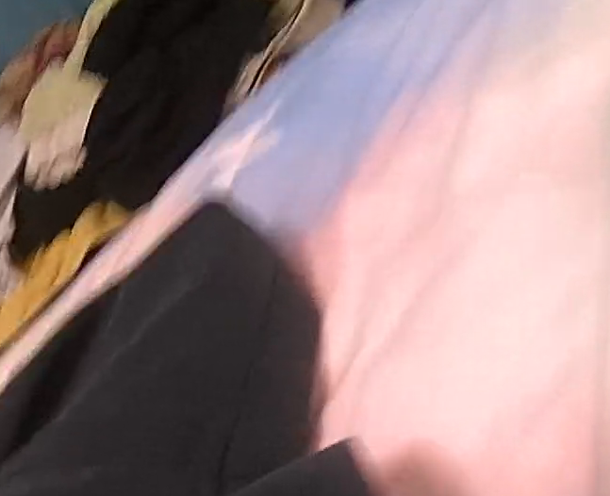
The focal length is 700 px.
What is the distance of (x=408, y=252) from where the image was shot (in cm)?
31.6

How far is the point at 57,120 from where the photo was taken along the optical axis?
99.8 centimetres

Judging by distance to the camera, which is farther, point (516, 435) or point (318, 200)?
point (318, 200)

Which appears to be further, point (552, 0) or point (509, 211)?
point (552, 0)

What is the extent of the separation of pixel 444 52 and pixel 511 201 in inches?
5.83

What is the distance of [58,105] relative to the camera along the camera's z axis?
1.015 m

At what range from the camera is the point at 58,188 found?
0.986 m

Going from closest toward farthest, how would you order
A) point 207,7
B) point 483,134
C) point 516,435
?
1. point 516,435
2. point 483,134
3. point 207,7

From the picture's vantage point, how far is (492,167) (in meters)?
0.313

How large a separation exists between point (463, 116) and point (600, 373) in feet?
0.572

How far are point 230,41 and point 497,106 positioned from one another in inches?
28.22

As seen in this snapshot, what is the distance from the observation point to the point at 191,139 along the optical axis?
929 mm

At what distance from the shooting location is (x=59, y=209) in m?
0.991

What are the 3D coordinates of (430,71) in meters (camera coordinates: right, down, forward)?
(0.070, -0.105, 0.399)

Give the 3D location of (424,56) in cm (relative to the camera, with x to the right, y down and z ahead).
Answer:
(7.0, -11.9, 41.6)

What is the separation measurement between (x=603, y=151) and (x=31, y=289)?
35.34 inches

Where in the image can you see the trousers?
[136, 432]

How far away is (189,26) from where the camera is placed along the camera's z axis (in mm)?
988
